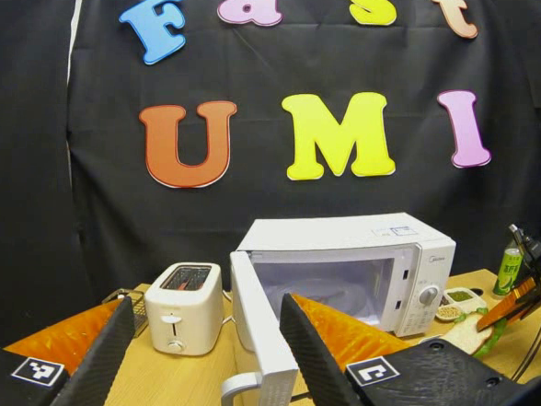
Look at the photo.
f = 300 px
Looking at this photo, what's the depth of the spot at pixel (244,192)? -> In camera coordinates, the spot at pixel (244,192) has a depth of 85.8 centimeters.
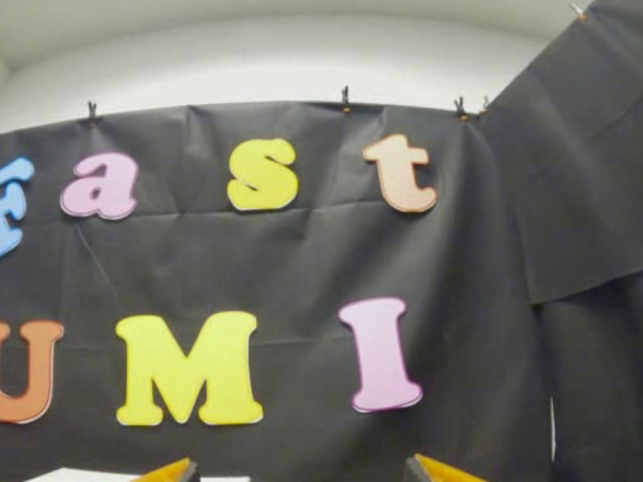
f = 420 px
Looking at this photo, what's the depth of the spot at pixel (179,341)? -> In camera coordinates, the spot at pixel (179,341) has a depth of 88.8 centimeters.
